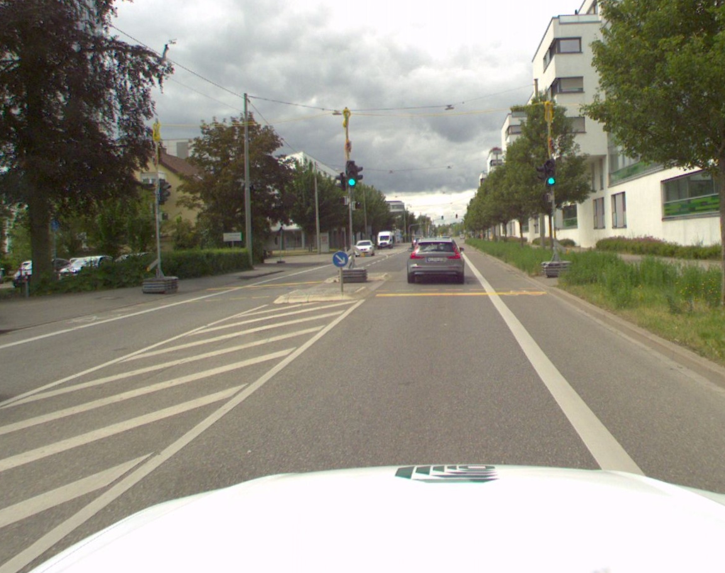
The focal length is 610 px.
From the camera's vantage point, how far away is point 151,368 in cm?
807

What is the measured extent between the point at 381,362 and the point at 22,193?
827 inches

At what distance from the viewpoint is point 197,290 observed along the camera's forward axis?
2368cm

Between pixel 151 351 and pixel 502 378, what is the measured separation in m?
5.25

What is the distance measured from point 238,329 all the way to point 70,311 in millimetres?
8699

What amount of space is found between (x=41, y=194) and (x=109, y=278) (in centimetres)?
417

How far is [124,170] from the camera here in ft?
86.9

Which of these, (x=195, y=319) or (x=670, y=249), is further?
(x=670, y=249)

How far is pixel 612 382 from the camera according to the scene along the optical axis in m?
6.14

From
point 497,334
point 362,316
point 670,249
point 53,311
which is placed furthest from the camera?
point 670,249

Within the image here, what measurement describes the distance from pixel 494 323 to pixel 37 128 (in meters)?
26.9

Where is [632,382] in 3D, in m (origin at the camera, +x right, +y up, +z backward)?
(2.76, -0.97, -6.00)

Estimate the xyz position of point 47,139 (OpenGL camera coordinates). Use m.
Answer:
(-12.32, 5.85, -25.57)

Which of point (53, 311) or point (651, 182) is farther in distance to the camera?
point (651, 182)

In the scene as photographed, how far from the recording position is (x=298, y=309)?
13782 millimetres

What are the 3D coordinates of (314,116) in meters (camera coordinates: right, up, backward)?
(-1.60, 5.91, -21.30)

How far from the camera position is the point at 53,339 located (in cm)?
1192

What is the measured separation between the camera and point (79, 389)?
708cm

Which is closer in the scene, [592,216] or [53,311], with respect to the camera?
[53,311]

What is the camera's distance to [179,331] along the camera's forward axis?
1141 cm

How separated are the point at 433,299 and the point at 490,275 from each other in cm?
942

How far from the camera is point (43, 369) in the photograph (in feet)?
28.4

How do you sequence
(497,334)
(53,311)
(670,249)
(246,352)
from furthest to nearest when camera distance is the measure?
(670,249) > (53,311) > (497,334) > (246,352)
